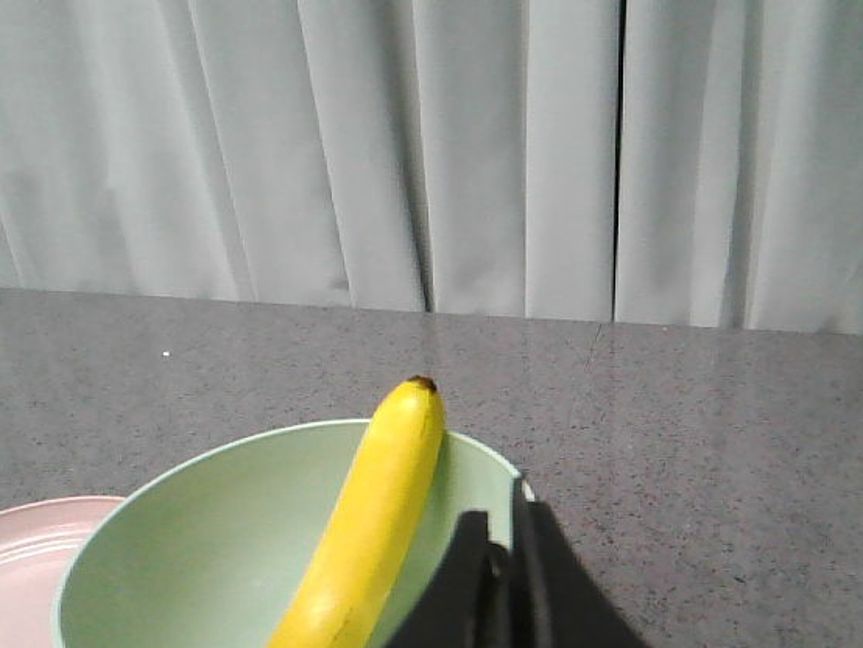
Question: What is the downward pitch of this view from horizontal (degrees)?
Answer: 22

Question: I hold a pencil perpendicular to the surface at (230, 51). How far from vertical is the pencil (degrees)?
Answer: 87

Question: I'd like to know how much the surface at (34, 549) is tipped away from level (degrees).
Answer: 28

